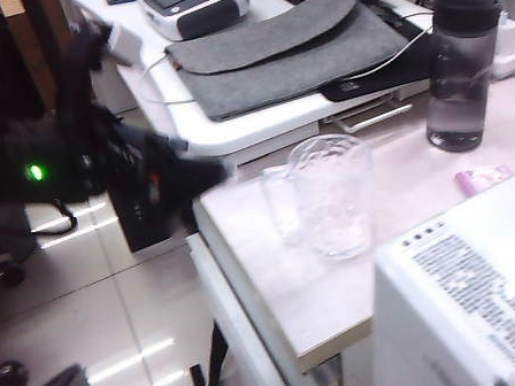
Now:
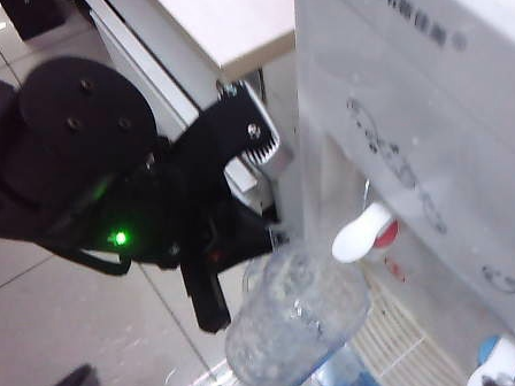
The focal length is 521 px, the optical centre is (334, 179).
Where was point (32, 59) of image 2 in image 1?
[134, 270]
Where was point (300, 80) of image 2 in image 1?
out of view
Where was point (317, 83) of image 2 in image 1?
out of view
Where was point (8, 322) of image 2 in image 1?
out of view
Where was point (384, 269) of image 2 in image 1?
out of view
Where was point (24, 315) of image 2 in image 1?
out of view
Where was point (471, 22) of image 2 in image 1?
out of view
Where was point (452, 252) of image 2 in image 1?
out of view
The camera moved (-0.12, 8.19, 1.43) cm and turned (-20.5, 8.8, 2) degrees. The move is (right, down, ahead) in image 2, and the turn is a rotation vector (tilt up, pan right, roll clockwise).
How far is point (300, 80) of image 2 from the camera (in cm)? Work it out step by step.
Match in image 1: out of view, so can't triangulate
Estimated depth ≈ 31.7 cm
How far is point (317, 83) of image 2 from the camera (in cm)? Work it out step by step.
Match in image 1: out of view, so can't triangulate
Estimated depth ≈ 29.8 cm
